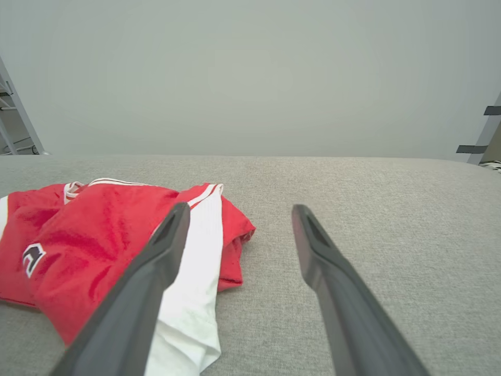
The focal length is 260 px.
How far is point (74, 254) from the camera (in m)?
0.186
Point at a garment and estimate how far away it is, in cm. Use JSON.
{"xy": [42, 255], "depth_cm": 18.0}
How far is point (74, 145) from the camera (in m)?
0.754
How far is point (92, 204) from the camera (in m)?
0.217
